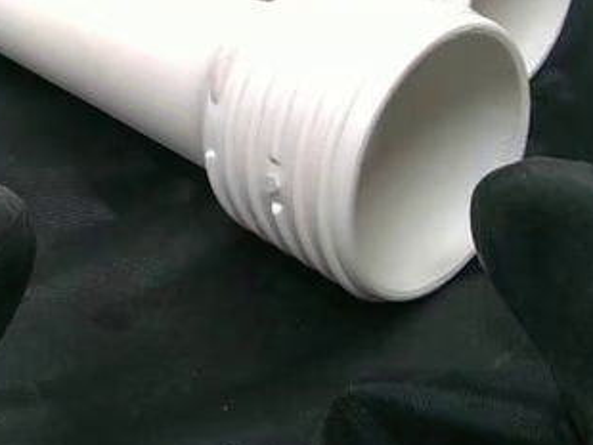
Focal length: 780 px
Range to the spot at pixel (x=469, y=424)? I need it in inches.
The depth is 4.3 in.
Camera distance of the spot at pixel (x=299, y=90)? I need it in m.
0.108 m or so.
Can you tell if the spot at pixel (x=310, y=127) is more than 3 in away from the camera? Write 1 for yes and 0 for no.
1
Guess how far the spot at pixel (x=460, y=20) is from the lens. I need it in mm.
108 mm.
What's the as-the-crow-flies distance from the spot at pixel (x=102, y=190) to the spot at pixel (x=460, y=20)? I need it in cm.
My estimate is 9.5 cm.
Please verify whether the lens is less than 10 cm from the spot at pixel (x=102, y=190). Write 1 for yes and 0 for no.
0
